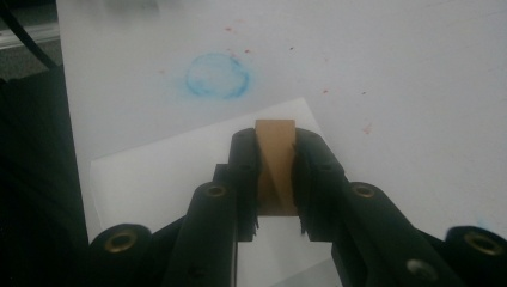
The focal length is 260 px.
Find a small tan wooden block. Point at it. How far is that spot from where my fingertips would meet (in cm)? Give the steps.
Where the fingertips would meet: at (273, 158), depth ≈ 11.2 cm
Small tan wooden block: at (275, 130), depth ≈ 10.3 cm
Forward = object depth − fingertip depth = 10.3 − 11.2 = -0.9 cm
Right of the fingertips ≈ 0.0 cm
Down from the fingertips ≈ -1.1 cm
Straight-line distance = √(forward² + right² + down²) = √((-0.9)² + 0.0² + (-1.1)²) = 1.4 cm
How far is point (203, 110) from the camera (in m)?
0.187
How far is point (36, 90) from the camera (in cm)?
22.0
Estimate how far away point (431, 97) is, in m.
0.214
